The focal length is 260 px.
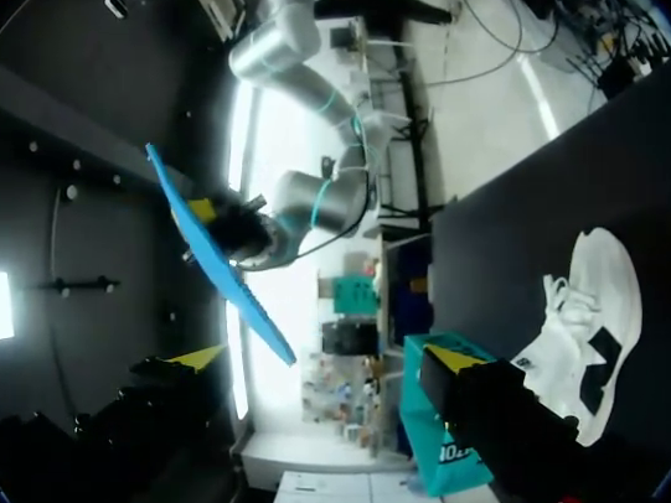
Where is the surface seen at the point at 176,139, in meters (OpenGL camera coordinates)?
(-2.115, 1.504, -2.801)

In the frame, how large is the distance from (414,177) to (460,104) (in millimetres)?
1342

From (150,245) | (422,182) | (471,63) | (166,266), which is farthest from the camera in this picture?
(422,182)

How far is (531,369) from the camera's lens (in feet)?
0.604

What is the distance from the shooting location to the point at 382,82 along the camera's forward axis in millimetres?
3322

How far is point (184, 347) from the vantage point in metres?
2.922

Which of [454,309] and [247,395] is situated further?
[247,395]

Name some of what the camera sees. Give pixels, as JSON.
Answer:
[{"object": "insole", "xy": [218, 263]}]

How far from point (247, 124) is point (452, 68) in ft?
9.359

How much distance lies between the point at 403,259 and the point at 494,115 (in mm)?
1755

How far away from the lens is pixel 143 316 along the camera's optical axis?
226.9 cm

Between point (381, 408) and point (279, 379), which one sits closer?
point (381, 408)

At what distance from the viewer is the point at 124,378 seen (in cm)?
180.1

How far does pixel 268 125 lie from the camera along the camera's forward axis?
131.51 inches

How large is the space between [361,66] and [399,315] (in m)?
3.398

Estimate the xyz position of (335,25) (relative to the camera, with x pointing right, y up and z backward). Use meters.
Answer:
(0.030, 3.971, -3.319)

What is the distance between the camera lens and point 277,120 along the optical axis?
3.321 meters

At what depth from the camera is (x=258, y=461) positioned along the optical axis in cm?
261.4
